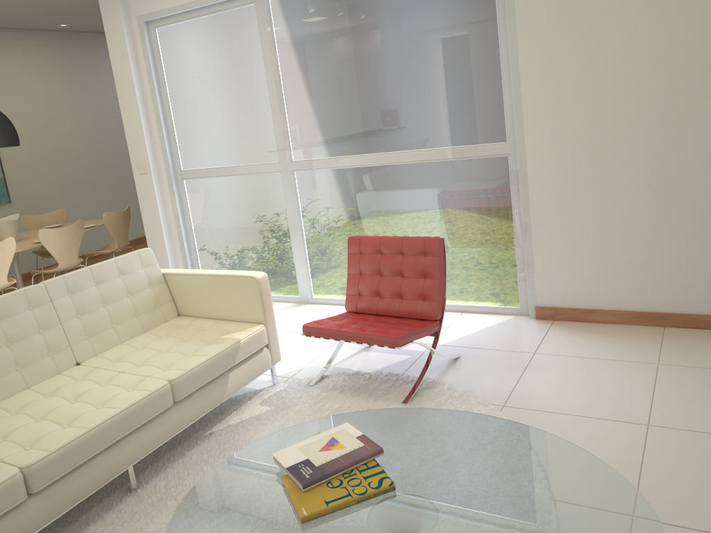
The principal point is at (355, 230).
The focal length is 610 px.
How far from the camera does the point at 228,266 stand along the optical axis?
5859 mm

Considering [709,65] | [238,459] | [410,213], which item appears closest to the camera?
[238,459]

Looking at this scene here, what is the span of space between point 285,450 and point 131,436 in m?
1.01

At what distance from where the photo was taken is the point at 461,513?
6.14ft

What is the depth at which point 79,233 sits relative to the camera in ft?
20.5

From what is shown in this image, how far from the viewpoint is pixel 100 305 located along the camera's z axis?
3.65m

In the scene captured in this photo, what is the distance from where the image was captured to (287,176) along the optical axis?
5268 mm

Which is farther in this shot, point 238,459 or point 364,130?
point 364,130

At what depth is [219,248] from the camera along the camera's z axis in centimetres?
587

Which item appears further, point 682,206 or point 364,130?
point 364,130

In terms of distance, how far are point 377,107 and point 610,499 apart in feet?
11.2

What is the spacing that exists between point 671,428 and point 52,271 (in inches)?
216

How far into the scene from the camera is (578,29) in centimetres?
385

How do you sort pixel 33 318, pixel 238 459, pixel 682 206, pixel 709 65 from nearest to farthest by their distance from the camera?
1. pixel 238 459
2. pixel 33 318
3. pixel 709 65
4. pixel 682 206

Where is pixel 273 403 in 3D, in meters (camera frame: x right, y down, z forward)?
(-0.48, 1.02, 3.63)

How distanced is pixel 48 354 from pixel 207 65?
9.85 ft

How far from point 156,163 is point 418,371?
3453mm

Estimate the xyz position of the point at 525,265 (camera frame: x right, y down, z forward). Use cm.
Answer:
(122, 25, 443)

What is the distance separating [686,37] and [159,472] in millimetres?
3752

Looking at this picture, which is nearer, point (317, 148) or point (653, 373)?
point (653, 373)

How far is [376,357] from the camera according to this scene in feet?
13.5

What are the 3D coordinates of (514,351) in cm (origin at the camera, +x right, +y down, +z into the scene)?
(102, 78, 393)

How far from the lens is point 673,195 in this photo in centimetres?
381
